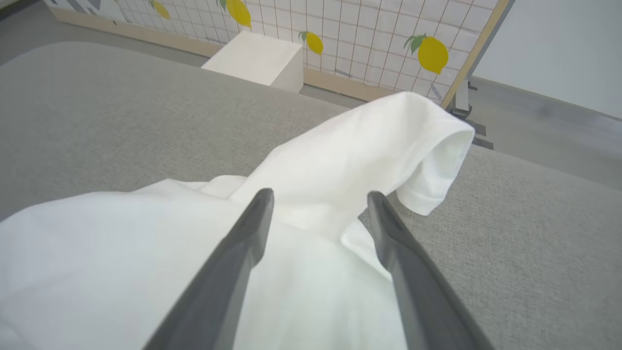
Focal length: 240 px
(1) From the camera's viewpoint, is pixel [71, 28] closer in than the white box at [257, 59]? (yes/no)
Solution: no
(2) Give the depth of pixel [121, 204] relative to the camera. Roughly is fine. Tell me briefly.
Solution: Roughly 174 mm.
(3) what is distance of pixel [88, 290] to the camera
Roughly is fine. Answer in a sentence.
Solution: I'd say 147 mm.
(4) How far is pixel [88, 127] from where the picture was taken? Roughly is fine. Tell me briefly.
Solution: 238 mm from the camera.
